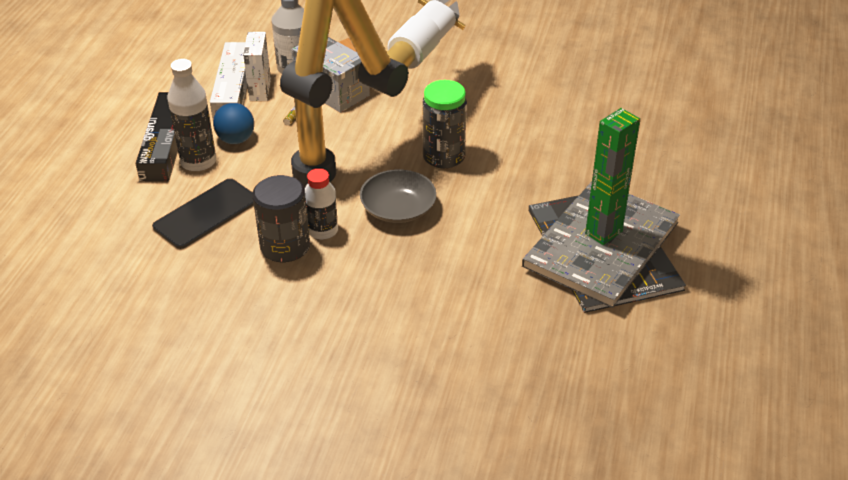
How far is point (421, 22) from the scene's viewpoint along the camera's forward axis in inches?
69.31

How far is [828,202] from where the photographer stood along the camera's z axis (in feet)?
5.604

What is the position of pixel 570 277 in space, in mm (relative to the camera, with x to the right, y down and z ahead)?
(204, 52, 1552)

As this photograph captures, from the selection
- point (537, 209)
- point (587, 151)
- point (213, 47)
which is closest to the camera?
point (537, 209)

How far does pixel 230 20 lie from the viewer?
2.096m

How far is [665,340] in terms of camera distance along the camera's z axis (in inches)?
59.13

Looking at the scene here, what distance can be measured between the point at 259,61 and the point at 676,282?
0.777 meters

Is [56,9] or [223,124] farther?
[56,9]

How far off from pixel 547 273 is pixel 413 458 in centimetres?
35.7

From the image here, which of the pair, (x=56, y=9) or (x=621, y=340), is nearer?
(x=621, y=340)

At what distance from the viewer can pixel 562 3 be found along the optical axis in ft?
7.010

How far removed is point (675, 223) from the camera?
1.651 m

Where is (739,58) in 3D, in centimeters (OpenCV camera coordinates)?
(56.6, -32.6, 199.7)

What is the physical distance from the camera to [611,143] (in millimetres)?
1481

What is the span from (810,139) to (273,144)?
880 mm

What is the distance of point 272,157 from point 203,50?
34.8cm

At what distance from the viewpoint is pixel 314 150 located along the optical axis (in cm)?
170.3
